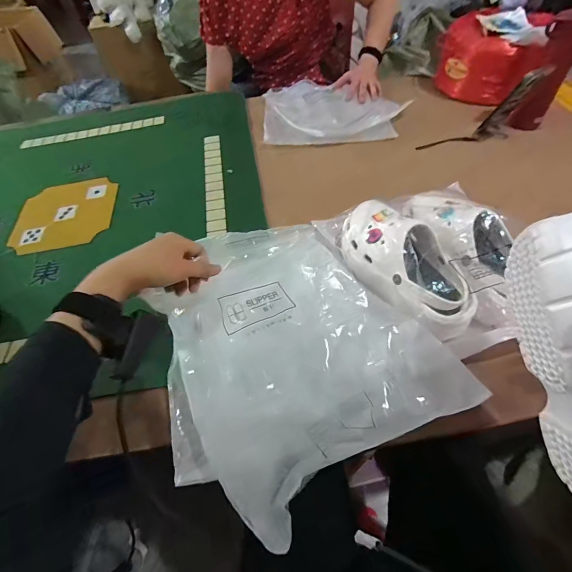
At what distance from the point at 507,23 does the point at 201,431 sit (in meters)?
1.071

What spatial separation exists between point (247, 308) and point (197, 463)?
20.3cm

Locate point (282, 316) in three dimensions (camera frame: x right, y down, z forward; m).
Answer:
(-0.006, 0.044, 0.479)

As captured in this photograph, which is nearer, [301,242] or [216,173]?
[301,242]

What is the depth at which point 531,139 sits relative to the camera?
756mm

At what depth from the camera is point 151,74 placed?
1944 millimetres

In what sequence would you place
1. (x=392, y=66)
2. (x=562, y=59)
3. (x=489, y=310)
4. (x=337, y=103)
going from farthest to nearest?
1. (x=392, y=66)
2. (x=337, y=103)
3. (x=562, y=59)
4. (x=489, y=310)

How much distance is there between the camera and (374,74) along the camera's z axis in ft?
3.051

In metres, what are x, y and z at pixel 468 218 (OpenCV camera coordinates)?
(0.258, -0.095, 0.472)

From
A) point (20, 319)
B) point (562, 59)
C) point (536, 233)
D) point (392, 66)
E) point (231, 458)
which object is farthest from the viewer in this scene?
point (392, 66)

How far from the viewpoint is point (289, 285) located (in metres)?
0.516

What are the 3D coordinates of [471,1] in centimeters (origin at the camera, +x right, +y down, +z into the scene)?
(102.2, -156.3, 182.8)

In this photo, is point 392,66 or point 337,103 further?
point 392,66

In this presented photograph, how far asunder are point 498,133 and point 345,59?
678mm

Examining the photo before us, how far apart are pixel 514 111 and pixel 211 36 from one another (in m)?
0.863

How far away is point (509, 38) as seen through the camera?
2.485 feet

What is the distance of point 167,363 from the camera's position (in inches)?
18.16

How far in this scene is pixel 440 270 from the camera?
0.497 m

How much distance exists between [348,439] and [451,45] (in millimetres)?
935

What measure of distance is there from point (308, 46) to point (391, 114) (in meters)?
0.424

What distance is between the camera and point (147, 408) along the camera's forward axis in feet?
1.454

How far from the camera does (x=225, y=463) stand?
0.369 meters

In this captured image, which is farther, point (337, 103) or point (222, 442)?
point (337, 103)
